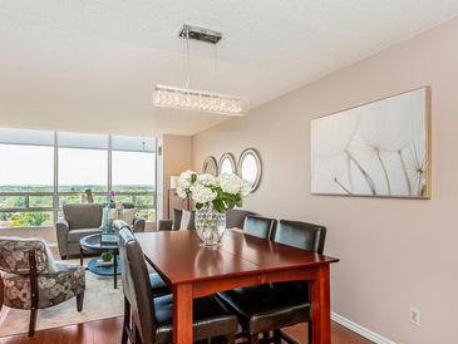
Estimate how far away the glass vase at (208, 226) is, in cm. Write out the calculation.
Opposite edges: (210, 205), (210, 247)
Real size: about 31.2 cm
Size in the image = 247 - 205 = 42 px
Focal length: about 310 px
Depth = focal length * real size / size in the image = 310 * 31.2 / 42 = 230.3 cm
